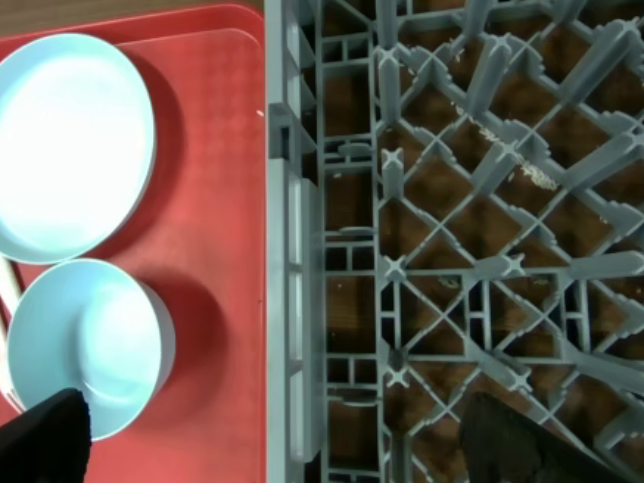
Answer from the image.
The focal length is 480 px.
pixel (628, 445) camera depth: 11 in.
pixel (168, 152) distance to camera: 14 in.
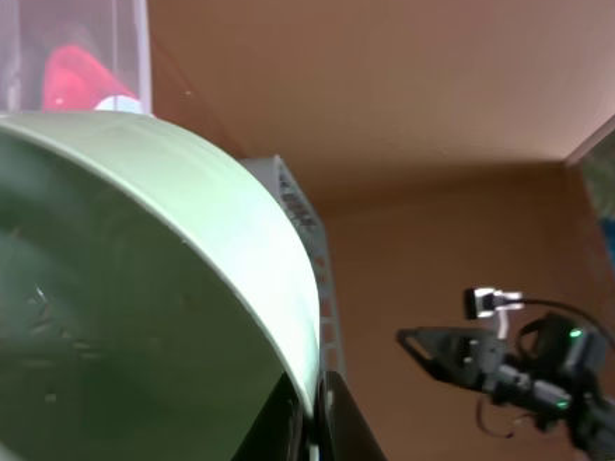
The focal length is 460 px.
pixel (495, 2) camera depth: 22 in.
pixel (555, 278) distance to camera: 43 in.
